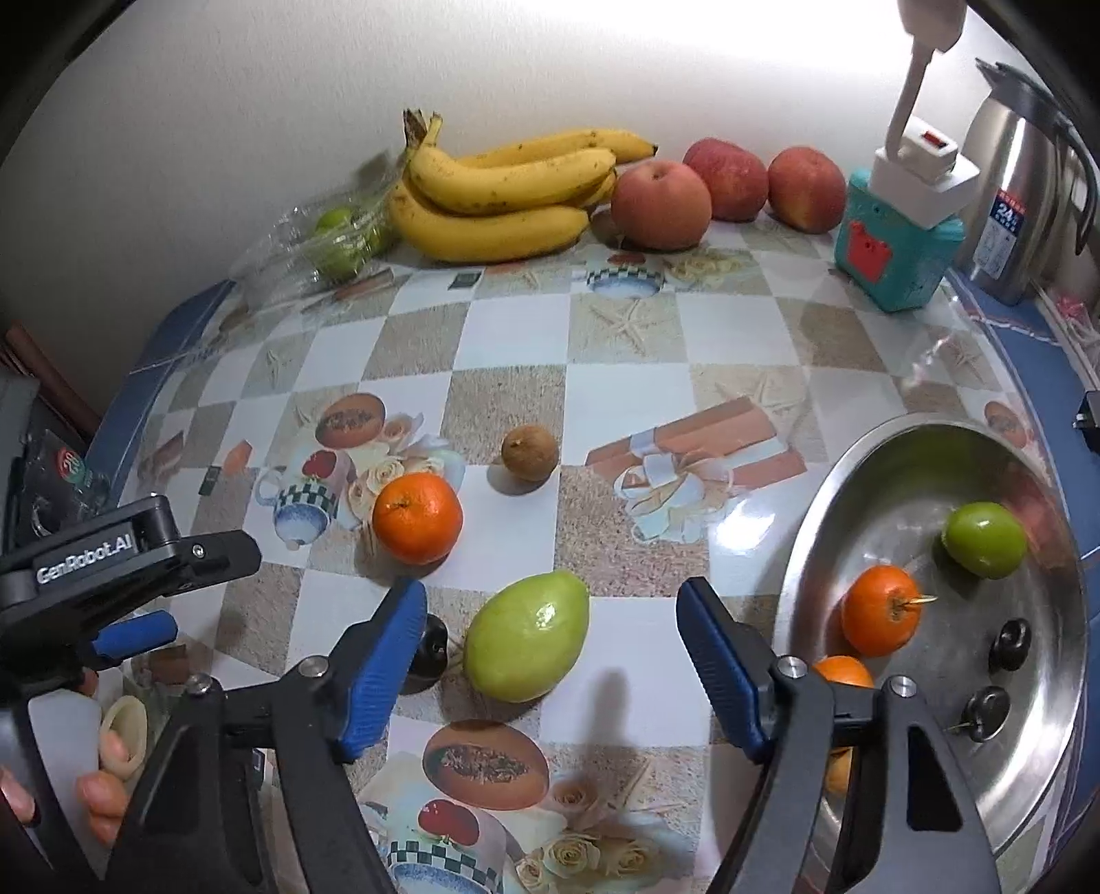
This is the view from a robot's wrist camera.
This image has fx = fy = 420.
Viewing this photo on a small screen that starts at the top and scrolls down, which of the green fruit seen at (524,637) or the small brown fruit seen at (529,451) comes into view first? the small brown fruit
Scanning the photo from top to bottom, do you reach the green fruit seen at (524,637) after the small brown fruit seen at (529,451)? yes
